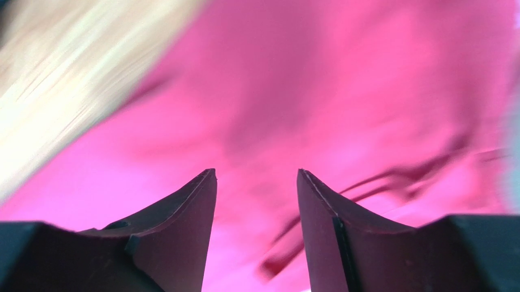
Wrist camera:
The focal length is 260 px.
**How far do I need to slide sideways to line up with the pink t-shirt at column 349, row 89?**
Right 5.7 centimeters

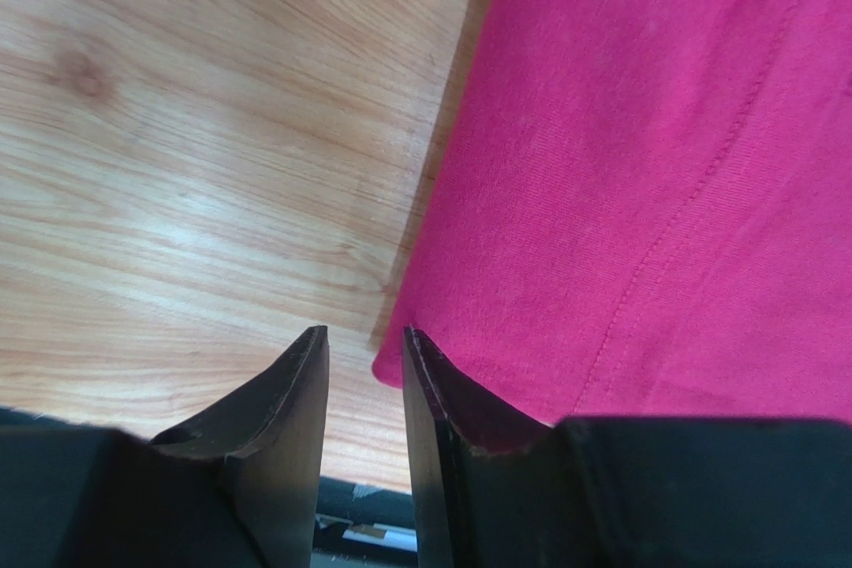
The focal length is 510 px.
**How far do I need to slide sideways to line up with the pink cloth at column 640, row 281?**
Right 8.7 centimeters

